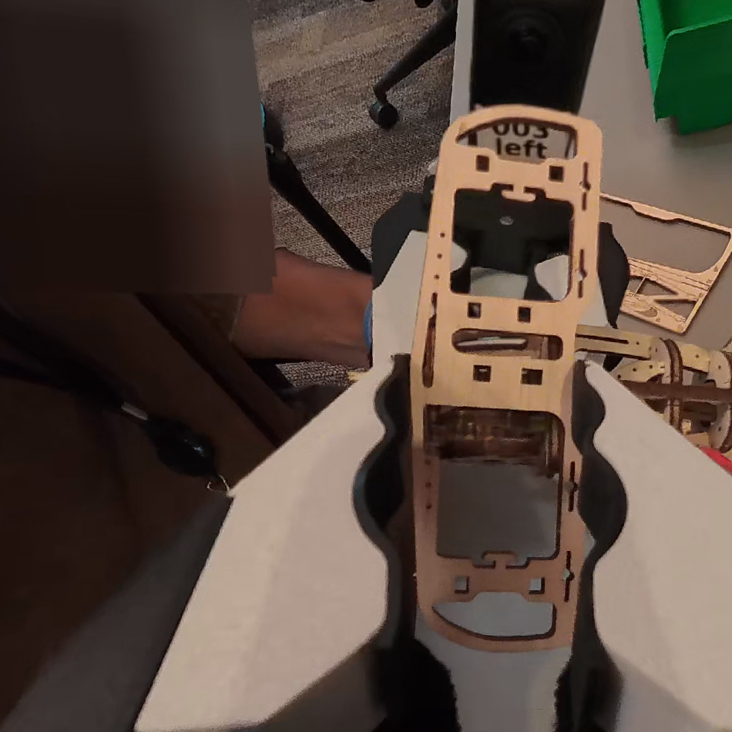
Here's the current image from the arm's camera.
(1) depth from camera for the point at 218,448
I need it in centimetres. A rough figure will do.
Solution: ~42 centimetres
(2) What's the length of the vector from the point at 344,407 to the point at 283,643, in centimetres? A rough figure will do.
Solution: ~5 centimetres
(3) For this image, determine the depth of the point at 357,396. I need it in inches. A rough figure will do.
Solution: ~5 inches
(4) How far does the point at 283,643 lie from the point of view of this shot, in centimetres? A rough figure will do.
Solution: ~7 centimetres
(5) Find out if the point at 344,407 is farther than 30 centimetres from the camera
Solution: No
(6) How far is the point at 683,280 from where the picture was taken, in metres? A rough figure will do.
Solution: ~0.43 metres
